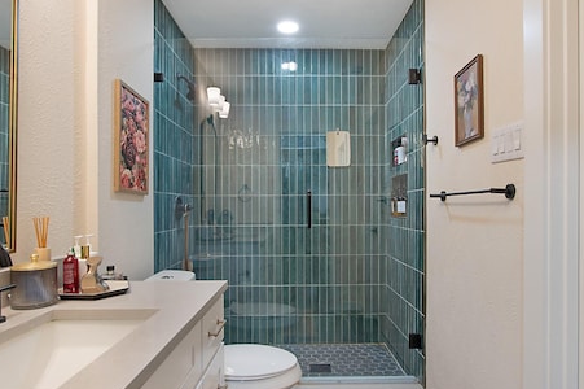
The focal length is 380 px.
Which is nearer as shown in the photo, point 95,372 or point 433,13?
point 95,372

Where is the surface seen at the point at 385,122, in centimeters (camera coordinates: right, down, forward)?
(74, -56, 301)

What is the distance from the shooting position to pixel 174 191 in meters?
2.53

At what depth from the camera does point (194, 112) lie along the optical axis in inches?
114

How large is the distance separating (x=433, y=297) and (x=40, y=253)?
5.86ft

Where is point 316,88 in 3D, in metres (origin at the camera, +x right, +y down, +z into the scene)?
(0.20, -0.83, 3.03)

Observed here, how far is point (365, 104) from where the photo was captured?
9.98 ft

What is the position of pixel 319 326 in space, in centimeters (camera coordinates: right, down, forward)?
(22, 104, 299)

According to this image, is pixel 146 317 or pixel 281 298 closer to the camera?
pixel 146 317

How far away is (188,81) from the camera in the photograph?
279 centimetres

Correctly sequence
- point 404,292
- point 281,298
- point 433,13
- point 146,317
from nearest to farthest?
point 146,317 < point 433,13 < point 404,292 < point 281,298

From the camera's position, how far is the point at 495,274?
54.1 inches

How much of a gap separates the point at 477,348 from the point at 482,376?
0.34 feet

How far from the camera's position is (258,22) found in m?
2.64

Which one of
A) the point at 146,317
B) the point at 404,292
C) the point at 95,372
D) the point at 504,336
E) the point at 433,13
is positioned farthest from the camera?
the point at 404,292

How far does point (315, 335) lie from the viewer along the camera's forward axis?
2977 millimetres

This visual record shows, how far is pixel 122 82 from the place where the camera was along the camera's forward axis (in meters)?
1.69

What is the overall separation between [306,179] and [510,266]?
1.90m

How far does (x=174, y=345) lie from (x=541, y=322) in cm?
101

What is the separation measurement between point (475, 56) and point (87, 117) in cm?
155

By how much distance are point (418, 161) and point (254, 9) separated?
4.62ft

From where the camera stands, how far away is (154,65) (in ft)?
7.12

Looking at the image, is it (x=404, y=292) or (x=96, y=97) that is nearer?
(x=96, y=97)
